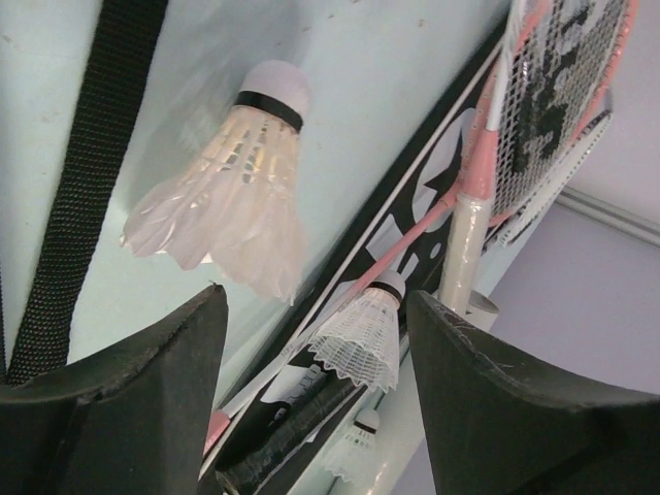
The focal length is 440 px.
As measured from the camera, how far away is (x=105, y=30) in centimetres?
12.4

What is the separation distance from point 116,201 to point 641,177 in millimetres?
749

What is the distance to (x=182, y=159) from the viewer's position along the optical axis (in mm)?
165

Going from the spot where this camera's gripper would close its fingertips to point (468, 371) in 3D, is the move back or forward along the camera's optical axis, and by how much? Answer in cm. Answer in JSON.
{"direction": "back", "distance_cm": 5.8}

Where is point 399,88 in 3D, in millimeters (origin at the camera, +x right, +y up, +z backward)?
(39, 90, -250)

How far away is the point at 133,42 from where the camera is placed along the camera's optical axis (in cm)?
13.1

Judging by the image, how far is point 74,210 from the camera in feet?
0.468

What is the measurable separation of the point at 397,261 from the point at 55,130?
0.255 meters

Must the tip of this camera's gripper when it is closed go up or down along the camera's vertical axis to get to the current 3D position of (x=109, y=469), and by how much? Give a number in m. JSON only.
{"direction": "down", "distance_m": 0.017}

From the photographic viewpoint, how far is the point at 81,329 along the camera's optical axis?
0.169 meters

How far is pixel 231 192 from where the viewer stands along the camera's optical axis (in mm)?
144

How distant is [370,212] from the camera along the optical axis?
281 millimetres

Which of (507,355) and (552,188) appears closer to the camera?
(507,355)

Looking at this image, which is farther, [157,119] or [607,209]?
[607,209]

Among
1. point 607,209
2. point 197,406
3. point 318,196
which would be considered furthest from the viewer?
point 607,209

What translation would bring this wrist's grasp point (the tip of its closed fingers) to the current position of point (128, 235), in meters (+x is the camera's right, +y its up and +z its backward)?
(-0.067, 0.022, -0.008)

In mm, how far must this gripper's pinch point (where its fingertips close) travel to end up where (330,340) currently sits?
164

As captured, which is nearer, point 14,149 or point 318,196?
point 14,149

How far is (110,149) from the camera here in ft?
0.465

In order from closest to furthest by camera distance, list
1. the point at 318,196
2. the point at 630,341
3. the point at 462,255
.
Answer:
1. the point at 318,196
2. the point at 462,255
3. the point at 630,341

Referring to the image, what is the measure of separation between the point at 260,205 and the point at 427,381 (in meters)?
0.075

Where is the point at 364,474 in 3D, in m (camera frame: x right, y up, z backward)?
(0.042, -0.279, -0.541)

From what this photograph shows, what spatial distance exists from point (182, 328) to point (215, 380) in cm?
3.5

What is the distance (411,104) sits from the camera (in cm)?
26.7

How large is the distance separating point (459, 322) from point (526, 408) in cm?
4.8

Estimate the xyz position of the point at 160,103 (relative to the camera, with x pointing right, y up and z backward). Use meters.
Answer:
(-0.057, 0.048, -0.148)

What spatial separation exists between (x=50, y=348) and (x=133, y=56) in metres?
0.108
